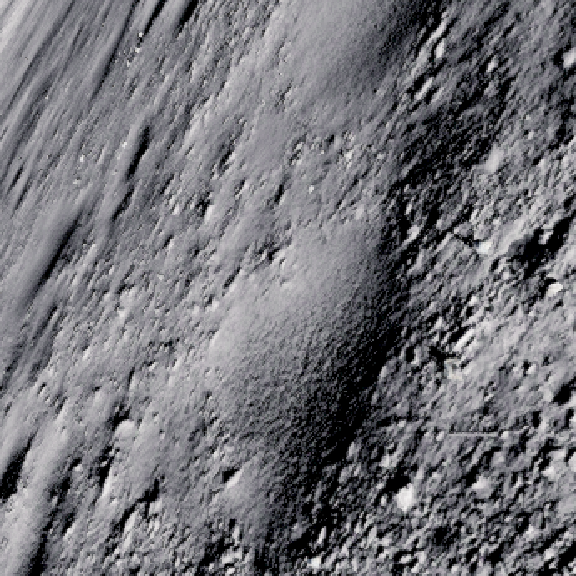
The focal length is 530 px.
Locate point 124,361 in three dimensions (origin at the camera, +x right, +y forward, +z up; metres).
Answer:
(-0.80, 2.78, -0.39)

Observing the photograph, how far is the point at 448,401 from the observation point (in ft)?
3.86

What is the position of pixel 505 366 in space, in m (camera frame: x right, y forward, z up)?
(0.47, 1.10, -0.17)

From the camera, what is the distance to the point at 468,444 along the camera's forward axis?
3.58 ft

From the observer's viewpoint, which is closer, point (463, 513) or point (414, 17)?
point (463, 513)

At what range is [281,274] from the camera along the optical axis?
1956 mm

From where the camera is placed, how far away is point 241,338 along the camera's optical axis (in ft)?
6.55

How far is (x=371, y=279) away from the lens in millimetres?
1559

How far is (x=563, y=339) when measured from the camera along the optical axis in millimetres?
1018

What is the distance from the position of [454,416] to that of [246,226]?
4.59ft

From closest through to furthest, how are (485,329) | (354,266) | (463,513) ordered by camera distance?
(463,513) → (485,329) → (354,266)

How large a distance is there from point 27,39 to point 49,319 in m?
12.9

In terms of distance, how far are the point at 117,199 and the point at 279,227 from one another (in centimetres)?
225

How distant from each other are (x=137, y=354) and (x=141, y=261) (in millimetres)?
669

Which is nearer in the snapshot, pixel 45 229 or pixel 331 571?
pixel 331 571

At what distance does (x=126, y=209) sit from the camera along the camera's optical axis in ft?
12.4

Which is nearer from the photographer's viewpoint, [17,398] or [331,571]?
[331,571]

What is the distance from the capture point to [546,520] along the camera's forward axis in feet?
2.94

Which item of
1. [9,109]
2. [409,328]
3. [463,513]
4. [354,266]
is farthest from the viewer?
[9,109]

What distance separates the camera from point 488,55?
5.13ft

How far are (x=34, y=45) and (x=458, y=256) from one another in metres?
14.2

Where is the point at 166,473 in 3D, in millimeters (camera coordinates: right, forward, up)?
(-460, 2051, -722)

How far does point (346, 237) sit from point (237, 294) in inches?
23.1
